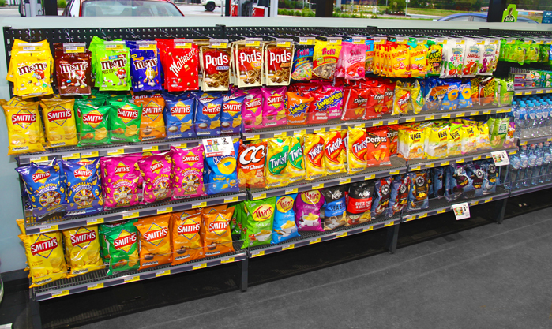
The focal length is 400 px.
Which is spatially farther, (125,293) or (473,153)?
(473,153)

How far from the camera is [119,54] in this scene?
8.12ft

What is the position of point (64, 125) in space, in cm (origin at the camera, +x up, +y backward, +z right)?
(24, -248, -130)

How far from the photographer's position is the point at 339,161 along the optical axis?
11.0 ft

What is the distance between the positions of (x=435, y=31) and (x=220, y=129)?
2.53 metres

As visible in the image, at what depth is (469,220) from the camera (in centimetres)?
445

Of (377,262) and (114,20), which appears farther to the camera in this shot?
(377,262)

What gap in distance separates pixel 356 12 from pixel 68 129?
7803 millimetres

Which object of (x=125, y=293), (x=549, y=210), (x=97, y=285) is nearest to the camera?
(x=97, y=285)

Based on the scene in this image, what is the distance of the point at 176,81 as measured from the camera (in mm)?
2631

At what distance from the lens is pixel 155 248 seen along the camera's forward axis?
9.16 ft

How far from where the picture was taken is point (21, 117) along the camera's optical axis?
238cm

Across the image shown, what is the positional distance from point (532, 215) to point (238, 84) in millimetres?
3807

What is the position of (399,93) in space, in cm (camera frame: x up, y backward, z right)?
(61, -346, 106)

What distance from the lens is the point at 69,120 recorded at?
249 cm

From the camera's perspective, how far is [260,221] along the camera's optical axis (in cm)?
304

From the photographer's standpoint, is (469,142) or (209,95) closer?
(209,95)

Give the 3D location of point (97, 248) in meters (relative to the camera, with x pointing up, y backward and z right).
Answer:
(-0.56, -2.73, -1.20)

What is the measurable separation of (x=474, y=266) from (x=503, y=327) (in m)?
0.79

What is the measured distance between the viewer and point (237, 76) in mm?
2822

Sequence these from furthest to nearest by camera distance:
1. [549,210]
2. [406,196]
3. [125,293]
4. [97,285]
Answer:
1. [549,210]
2. [406,196]
3. [125,293]
4. [97,285]

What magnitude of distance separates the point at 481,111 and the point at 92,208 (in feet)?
11.4

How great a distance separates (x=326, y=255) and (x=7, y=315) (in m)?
2.50
